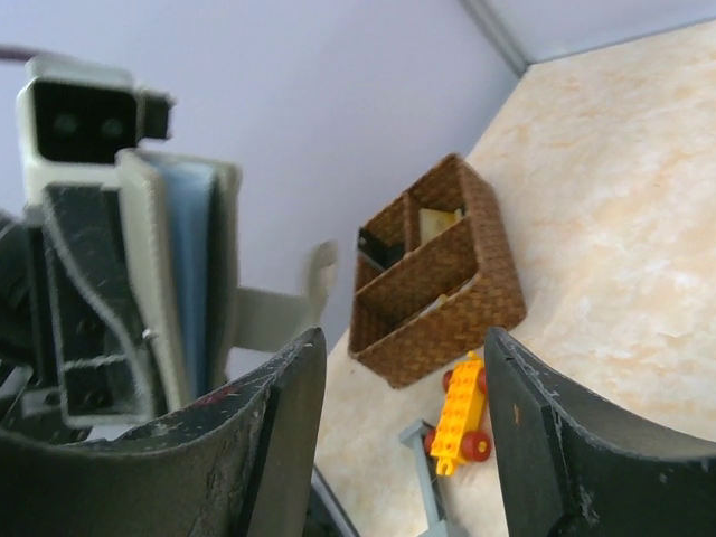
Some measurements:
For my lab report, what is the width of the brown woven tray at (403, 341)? Maybe 210 millimetres.
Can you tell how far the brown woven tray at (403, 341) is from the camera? 515 millimetres.
